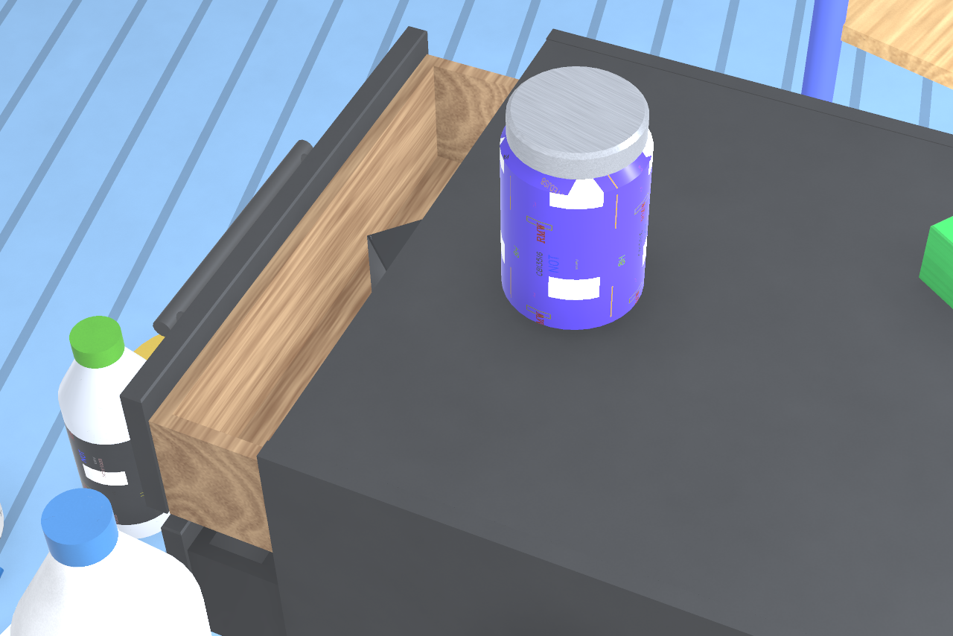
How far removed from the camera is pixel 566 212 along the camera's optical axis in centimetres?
77.7

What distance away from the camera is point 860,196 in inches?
35.34

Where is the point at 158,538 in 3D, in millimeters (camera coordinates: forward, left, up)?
(1138, 201, -140)

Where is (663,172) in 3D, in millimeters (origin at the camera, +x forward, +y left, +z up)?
(913, -95, 74)

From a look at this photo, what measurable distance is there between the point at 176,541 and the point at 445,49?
0.671 m

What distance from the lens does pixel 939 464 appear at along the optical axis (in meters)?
0.780

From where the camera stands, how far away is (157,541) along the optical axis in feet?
3.728

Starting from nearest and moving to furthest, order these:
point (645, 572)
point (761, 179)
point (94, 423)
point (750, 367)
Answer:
point (645, 572) < point (750, 367) < point (761, 179) < point (94, 423)

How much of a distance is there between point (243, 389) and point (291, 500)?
0.403ft

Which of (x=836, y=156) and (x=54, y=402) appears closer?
(x=836, y=156)

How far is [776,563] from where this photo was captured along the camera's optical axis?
74.6cm

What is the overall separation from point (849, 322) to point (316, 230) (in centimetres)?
27.9

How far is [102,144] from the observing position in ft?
4.597

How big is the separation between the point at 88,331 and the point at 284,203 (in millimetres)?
192

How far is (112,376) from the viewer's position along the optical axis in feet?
3.449

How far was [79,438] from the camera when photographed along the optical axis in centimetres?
107.4

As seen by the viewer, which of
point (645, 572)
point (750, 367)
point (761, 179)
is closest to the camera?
point (645, 572)

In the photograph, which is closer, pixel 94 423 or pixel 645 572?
pixel 645 572

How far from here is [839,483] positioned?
77.4 centimetres

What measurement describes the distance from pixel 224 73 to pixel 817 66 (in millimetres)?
585

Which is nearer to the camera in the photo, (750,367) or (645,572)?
(645,572)

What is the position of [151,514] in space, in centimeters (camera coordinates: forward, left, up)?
(112.6, 20.3, -12.3)

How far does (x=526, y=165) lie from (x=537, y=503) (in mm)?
145
